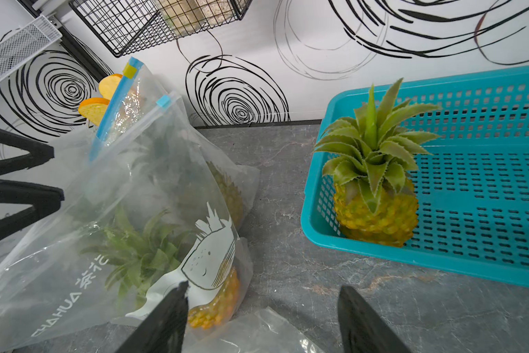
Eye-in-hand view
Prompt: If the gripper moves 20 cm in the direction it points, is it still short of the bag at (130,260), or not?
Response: No

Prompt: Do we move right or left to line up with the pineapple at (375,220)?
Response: Right

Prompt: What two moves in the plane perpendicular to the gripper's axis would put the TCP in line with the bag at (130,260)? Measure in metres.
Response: Left 0.140 m; down 0.103 m

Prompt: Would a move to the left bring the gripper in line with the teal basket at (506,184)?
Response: No

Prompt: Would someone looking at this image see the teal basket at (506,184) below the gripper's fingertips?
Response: No

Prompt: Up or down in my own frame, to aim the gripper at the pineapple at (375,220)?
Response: Down

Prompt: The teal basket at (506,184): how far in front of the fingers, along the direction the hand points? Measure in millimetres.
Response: About 212 mm

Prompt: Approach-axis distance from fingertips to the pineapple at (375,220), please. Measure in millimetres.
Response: About 147 mm

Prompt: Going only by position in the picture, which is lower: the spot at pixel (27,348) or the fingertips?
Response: The spot at pixel (27,348)

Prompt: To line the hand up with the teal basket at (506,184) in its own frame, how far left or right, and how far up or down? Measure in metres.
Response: Right 0.334 m; down 0.075 m

